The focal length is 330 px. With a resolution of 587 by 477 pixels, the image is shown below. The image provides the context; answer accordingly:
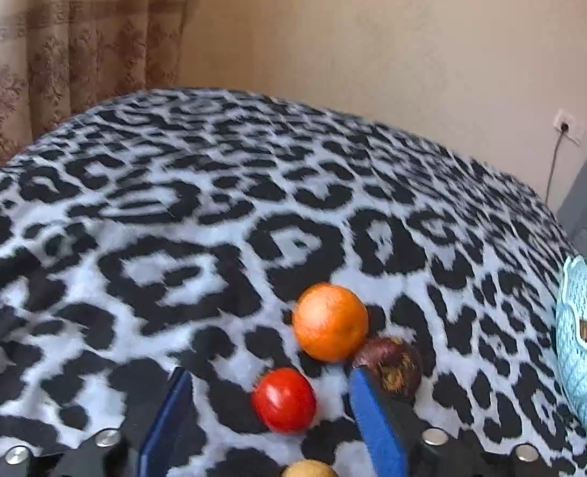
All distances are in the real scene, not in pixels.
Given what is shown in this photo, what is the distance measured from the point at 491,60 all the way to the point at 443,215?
1048 millimetres

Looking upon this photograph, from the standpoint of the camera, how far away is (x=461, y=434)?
0.486 feet

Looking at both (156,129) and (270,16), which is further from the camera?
(270,16)

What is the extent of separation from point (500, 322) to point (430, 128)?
1072 millimetres

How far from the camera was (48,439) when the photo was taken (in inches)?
3.83

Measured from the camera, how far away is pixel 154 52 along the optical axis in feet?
3.246

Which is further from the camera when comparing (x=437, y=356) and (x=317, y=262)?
(x=317, y=262)

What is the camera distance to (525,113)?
0.986 meters

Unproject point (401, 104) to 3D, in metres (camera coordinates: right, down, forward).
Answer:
(0.392, -0.497, 1.091)

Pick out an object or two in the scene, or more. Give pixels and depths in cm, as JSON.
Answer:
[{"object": "red tomato", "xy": [284, 400], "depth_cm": 12.7}, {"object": "cover", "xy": [166, 266], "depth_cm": 19.0}, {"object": "dark passion fruit", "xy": [391, 362], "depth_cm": 14.7}]

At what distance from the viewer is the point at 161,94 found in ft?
1.316

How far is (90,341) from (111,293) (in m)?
0.032

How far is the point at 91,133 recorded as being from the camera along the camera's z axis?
0.932 feet

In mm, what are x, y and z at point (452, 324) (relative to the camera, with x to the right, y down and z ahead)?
(115, 57, 211)

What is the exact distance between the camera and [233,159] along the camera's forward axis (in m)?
0.298

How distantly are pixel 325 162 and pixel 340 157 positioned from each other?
0.030m

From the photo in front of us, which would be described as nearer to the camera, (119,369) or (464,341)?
(119,369)

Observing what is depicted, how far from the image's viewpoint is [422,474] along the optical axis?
2.23 inches
